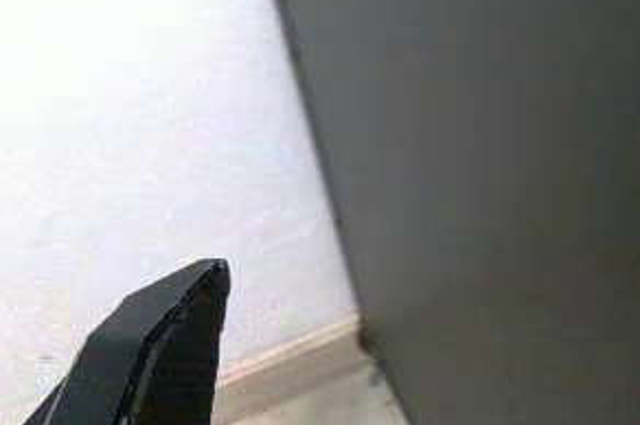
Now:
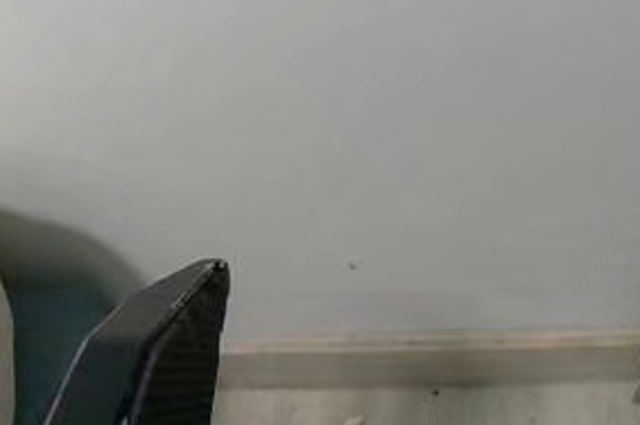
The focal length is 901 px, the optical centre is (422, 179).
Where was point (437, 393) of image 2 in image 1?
out of view
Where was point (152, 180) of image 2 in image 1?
out of view
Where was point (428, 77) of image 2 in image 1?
[24, 156]
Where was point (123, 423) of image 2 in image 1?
on the gripper
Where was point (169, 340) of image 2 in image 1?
on the gripper
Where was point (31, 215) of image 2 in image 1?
out of view
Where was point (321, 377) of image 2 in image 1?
out of view
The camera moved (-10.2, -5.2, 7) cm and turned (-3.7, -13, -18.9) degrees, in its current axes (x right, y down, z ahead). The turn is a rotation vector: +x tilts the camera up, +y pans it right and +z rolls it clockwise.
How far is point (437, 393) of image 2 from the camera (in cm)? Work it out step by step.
Same point in image 1: out of view, so can't triangulate
Estimated depth ≈ 85.1 cm
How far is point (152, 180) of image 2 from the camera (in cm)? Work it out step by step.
Same point in image 1: out of view, so can't triangulate
Estimated depth ≈ 62.6 cm
